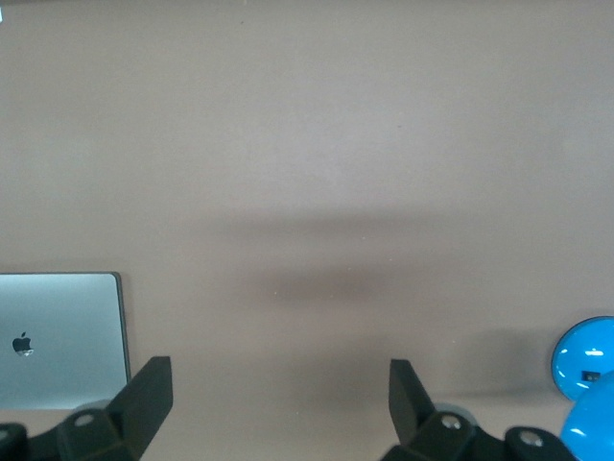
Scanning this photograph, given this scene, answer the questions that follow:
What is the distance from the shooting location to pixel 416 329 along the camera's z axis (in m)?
0.539

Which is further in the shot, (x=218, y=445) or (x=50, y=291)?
(x=218, y=445)

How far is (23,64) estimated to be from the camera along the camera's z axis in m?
0.504

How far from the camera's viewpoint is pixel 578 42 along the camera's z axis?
47.9 cm

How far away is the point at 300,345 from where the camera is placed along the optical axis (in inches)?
21.54

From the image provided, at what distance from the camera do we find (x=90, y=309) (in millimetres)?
539

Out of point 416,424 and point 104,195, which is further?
point 104,195

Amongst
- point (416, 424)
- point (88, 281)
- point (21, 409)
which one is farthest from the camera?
point (21, 409)

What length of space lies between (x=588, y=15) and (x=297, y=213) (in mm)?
454

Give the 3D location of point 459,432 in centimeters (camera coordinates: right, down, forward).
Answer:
(4.0, 5.4, 9.9)

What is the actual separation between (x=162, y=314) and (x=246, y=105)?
32.5 cm

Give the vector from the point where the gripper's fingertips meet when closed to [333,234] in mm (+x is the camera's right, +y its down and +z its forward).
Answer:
(44, -56, 359)

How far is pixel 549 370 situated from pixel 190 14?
712 millimetres

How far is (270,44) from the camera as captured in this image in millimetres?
491

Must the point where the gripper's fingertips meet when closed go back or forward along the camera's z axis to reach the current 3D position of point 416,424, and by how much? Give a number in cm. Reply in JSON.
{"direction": "back", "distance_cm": 5.1}

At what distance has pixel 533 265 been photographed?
521mm

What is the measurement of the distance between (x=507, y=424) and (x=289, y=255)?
1.369 feet

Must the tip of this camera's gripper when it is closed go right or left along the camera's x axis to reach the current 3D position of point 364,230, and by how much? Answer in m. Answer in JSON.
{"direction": "right", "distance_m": 0.087}

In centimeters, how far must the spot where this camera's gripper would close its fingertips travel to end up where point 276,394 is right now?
43.8

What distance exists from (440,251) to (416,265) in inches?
1.53

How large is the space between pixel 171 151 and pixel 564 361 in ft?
2.077

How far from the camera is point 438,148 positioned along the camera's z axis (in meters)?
0.502

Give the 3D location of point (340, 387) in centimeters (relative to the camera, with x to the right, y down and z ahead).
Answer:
(4.6, 23.3, 55.4)

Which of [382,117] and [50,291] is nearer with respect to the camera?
[382,117]

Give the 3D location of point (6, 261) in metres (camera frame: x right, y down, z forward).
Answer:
(-0.447, 0.044, 0.542)

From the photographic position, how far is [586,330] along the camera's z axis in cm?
52.2

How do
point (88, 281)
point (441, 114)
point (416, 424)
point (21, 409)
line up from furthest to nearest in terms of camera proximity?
point (21, 409) → point (88, 281) → point (441, 114) → point (416, 424)
